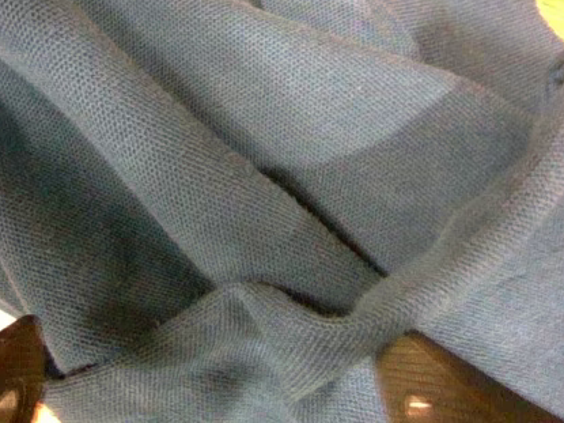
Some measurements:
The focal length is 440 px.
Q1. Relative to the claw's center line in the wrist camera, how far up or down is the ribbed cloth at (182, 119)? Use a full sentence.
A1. Viewed through the wrist-mounted camera, the ribbed cloth is displaced vertically from the gripper's boresight by 40 mm up.

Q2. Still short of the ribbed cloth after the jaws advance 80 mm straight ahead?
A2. Nope

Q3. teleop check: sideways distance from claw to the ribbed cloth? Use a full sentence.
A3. For the fingers to line up with the ribbed cloth, the hand should shift 9 mm left.

